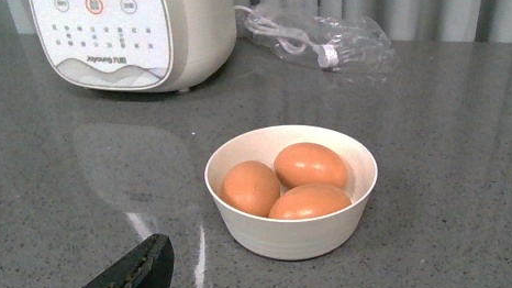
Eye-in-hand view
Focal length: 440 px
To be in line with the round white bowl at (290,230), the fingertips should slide 0.018 m to the left.
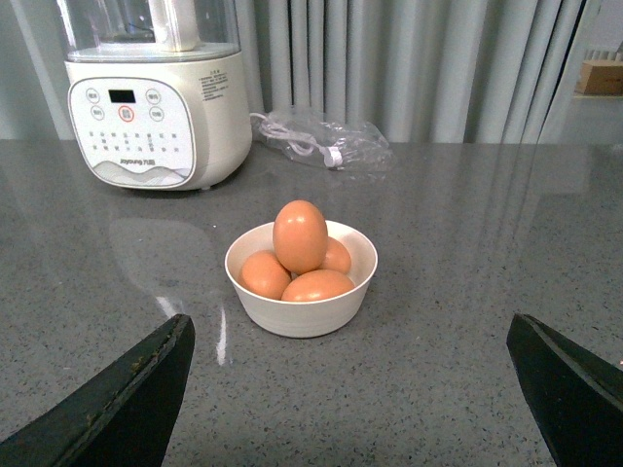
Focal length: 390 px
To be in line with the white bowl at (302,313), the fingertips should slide 0.015 m to the left.
